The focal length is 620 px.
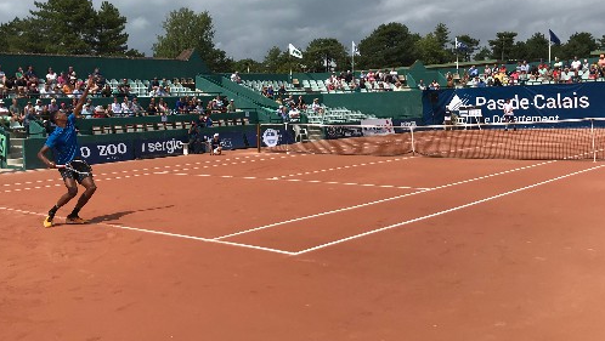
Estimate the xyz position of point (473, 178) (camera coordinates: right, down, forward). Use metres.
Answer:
(4.55, 0.23, 16.93)

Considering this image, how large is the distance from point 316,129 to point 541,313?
31420 mm

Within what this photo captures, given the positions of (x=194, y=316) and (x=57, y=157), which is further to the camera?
(x=57, y=157)

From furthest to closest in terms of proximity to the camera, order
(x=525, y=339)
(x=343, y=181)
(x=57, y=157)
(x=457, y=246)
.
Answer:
(x=343, y=181), (x=57, y=157), (x=457, y=246), (x=525, y=339)

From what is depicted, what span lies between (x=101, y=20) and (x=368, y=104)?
46.7m

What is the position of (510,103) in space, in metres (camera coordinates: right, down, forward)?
(13.49, -4.34, 41.25)

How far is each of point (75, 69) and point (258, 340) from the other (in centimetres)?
3314

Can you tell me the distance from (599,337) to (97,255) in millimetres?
6480

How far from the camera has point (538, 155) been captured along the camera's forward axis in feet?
76.7

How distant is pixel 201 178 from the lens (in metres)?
19.0

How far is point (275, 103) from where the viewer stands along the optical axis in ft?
136

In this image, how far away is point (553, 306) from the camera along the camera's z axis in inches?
249

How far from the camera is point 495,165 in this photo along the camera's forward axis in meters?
20.3

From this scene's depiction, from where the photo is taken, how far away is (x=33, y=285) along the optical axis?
7.40m

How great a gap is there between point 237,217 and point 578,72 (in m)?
38.5

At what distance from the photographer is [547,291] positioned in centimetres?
679

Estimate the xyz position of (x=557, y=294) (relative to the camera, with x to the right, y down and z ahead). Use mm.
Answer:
(2666, 1300, 6704)

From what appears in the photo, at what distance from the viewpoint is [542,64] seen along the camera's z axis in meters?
47.0

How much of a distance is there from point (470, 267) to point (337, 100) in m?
38.7

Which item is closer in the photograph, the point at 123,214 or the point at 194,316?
the point at 194,316

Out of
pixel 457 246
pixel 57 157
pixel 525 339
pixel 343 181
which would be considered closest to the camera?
pixel 525 339

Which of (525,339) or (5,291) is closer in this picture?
(525,339)

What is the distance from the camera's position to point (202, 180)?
1864cm
